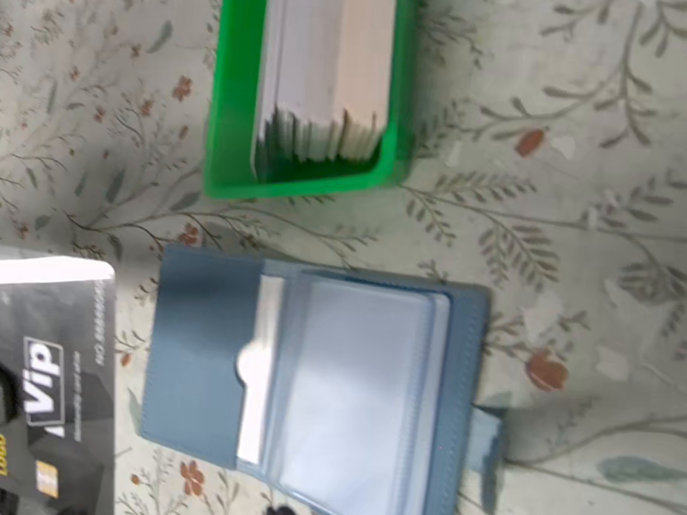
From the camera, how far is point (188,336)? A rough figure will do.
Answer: approx. 259 millimetres
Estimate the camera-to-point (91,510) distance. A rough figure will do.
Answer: approx. 147 millimetres
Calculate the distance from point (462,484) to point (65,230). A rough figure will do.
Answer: approx. 318 millimetres
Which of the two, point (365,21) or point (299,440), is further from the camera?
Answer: point (299,440)
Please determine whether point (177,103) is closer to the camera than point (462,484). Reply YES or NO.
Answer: NO
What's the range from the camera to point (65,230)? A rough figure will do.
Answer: approx. 360 millimetres
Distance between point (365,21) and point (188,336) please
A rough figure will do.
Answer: approx. 164 millimetres
